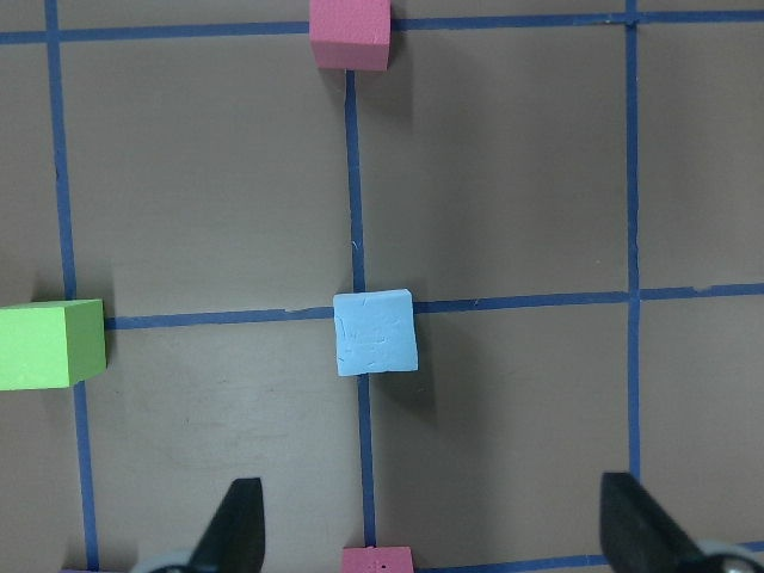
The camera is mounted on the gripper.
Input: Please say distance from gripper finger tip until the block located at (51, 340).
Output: It's 356mm.
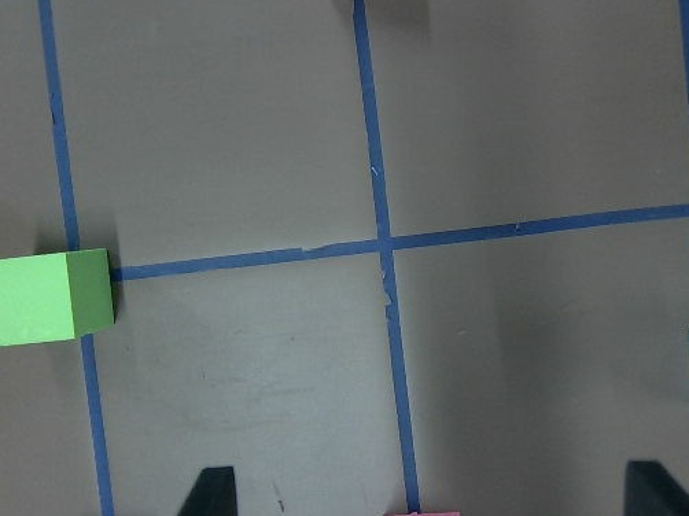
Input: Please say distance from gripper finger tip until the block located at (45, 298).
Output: It's 366mm.
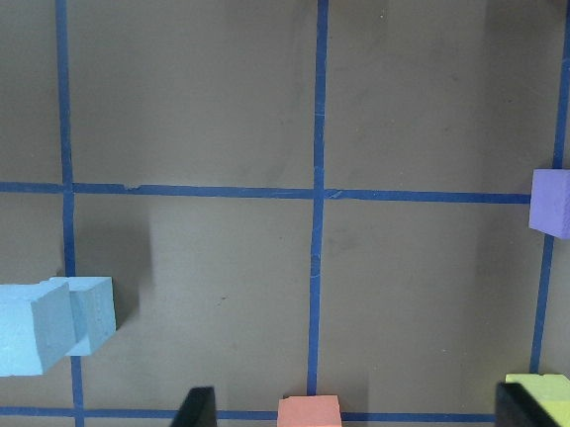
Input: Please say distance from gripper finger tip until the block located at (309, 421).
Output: It's 310mm.
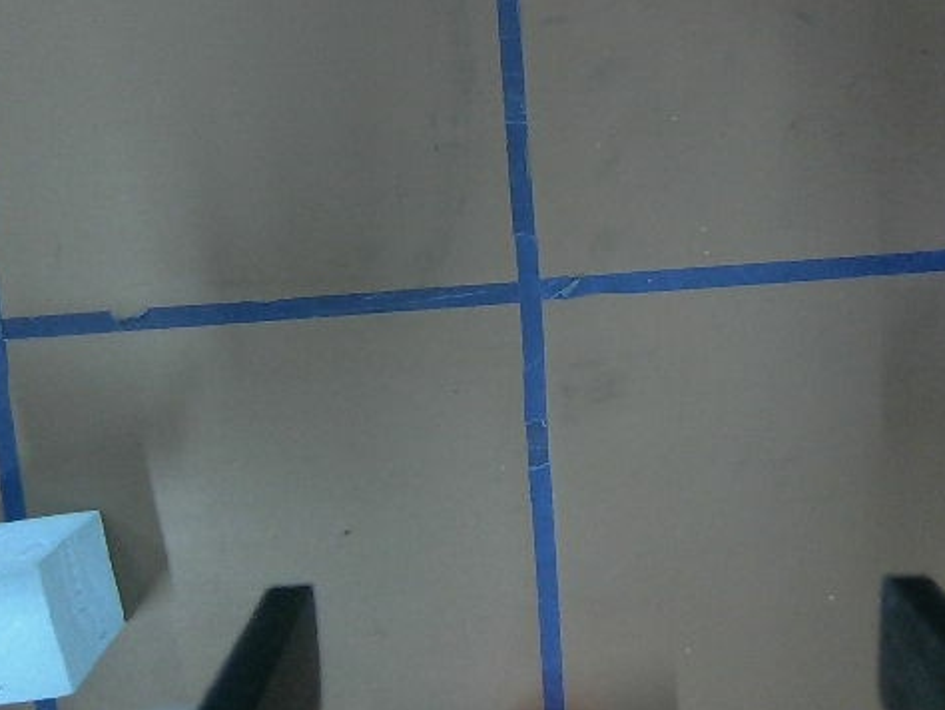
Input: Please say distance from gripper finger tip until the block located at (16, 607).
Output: It's 314mm.
